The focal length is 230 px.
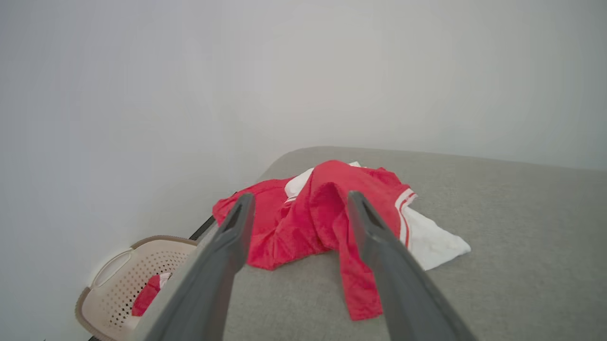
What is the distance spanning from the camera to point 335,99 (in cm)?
63.9

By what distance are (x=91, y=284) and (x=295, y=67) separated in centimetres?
74.8

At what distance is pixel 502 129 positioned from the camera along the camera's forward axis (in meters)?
0.54

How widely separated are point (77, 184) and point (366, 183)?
622 mm

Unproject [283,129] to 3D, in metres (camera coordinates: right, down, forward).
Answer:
(-0.057, -0.111, 0.747)

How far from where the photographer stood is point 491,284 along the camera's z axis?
22.4 centimetres

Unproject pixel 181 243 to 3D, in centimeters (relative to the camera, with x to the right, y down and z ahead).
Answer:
(-33.4, 21.9, 65.0)

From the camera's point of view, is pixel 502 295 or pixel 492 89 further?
pixel 492 89

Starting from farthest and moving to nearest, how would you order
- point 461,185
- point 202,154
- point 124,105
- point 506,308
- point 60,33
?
point 202,154, point 124,105, point 60,33, point 461,185, point 506,308

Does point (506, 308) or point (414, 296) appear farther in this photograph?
point (506, 308)

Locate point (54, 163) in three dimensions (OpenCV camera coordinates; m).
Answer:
(-0.511, -0.003, 0.466)

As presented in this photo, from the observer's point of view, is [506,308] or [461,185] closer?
[506,308]

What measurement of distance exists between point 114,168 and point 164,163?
5.31 inches

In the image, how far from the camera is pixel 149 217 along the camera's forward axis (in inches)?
26.55

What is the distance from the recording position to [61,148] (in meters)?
0.47

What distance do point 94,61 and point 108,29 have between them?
0.279ft

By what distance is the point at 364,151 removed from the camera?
0.49 m

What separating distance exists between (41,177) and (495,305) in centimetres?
75.0

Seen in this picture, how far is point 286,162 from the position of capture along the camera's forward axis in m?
0.50

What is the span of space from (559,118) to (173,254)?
1.02 metres

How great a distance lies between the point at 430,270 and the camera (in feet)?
0.81

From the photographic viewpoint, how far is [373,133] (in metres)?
0.65

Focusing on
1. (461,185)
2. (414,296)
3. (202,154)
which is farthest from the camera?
(202,154)
